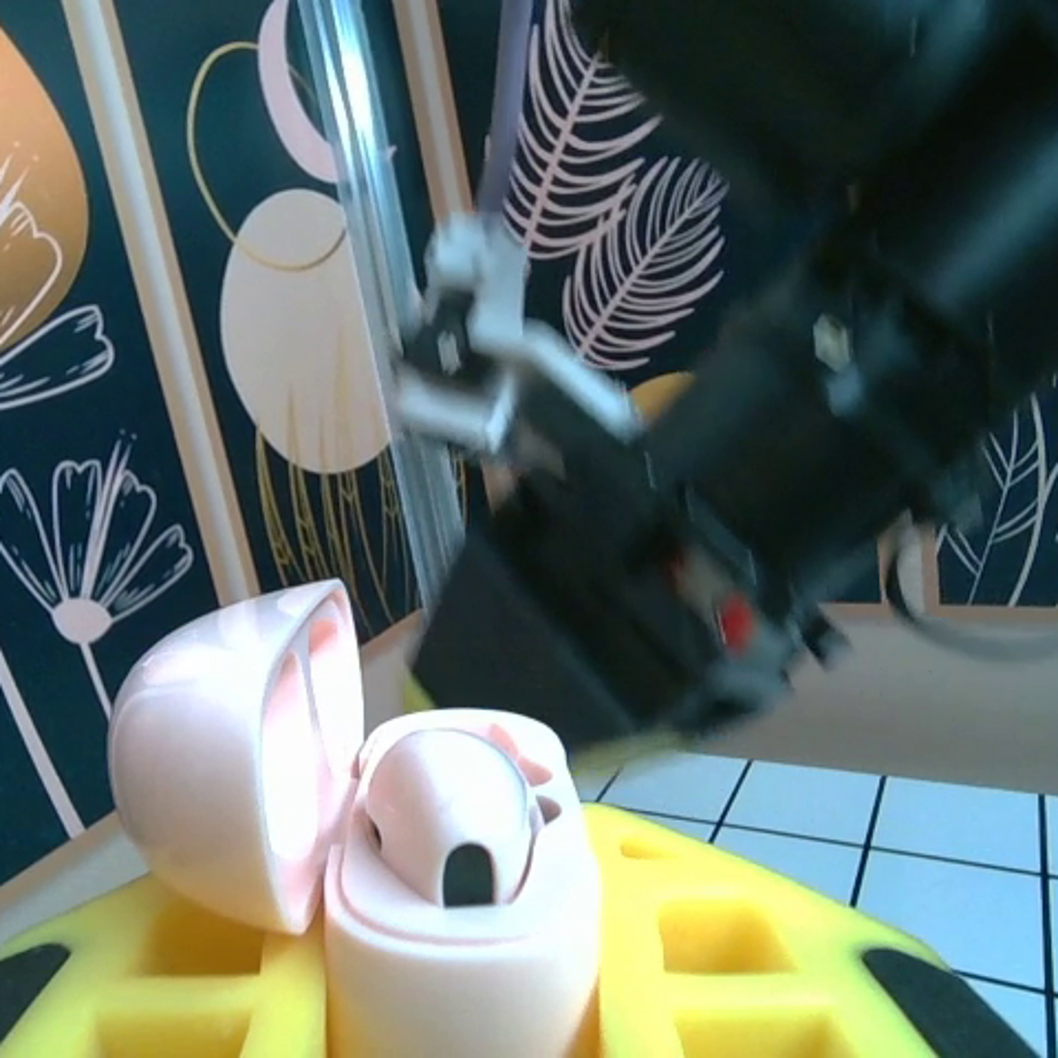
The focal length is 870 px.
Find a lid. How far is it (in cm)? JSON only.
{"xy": [239, 717], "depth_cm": 6.9}
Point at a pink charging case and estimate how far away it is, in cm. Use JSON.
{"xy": [263, 810], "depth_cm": 6.8}
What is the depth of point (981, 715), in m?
0.678
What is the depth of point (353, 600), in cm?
81.4
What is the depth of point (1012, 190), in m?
0.156
